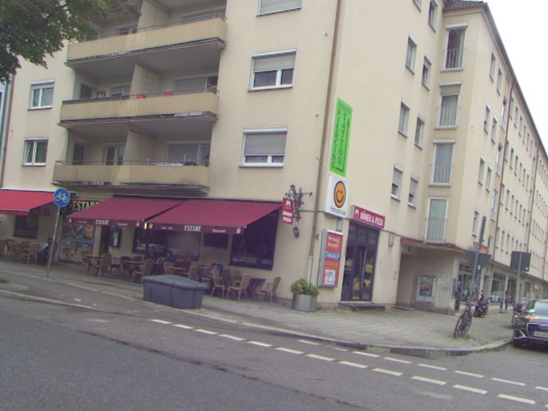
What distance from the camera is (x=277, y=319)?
14.7 m

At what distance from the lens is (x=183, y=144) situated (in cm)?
2422

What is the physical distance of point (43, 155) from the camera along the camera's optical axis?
1130 inches

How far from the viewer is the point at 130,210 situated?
21.7 meters

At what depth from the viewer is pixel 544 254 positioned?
191ft

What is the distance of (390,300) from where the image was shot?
23660 mm

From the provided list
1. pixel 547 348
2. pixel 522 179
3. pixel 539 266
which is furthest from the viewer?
pixel 539 266

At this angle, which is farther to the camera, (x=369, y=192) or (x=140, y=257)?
(x=140, y=257)

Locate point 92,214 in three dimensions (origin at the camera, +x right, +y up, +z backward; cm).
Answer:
(-716, -36, -2210)

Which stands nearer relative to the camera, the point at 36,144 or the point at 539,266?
the point at 36,144

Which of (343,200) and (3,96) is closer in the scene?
(343,200)

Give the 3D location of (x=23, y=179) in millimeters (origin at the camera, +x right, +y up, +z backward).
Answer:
(-12512, 1168, -28353)

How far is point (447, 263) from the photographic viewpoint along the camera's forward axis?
25534mm

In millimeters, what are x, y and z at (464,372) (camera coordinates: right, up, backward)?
(3578, -2997, -9824)

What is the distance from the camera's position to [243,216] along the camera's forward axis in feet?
60.2

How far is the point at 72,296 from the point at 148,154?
36.8 feet

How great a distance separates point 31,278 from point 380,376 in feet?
44.1

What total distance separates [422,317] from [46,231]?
58.9ft

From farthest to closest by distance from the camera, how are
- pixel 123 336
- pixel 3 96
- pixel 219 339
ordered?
pixel 3 96 → pixel 219 339 → pixel 123 336

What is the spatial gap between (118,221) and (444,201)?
1519 centimetres

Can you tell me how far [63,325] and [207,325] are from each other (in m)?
3.46

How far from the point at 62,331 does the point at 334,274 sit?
35.9ft

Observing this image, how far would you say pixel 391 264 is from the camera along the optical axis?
23.5 metres
